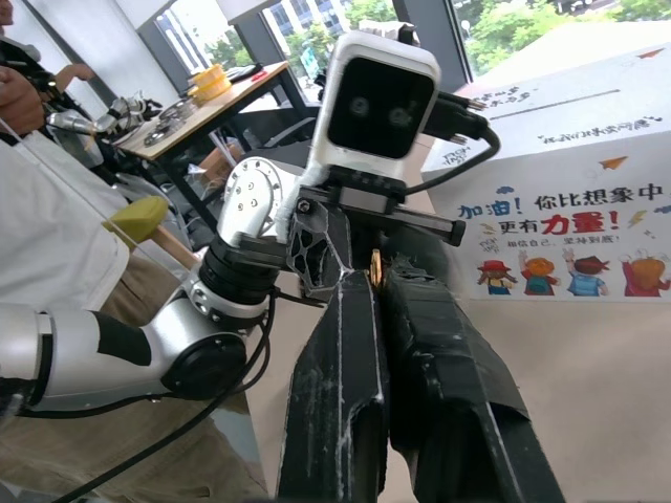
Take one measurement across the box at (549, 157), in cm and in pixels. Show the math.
True span: about 17.4 cm
Edges: (549, 75), (549, 299)
Span in pixels = 299 - 75 = 224 px
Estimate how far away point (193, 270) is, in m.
0.328
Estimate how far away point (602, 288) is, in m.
0.304
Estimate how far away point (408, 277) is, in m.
0.082
